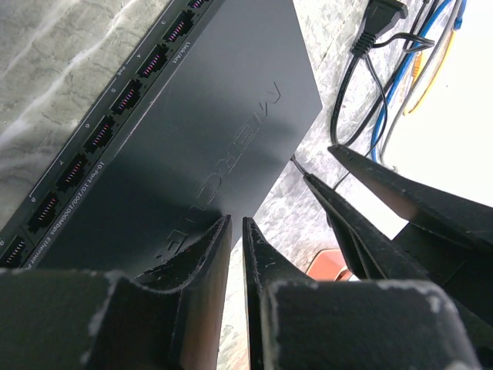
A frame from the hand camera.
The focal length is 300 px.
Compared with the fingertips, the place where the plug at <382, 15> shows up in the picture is higher.
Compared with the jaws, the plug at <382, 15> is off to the right.
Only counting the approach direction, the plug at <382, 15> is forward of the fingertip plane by 15.3 centimetres.
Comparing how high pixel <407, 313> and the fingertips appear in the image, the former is lower.
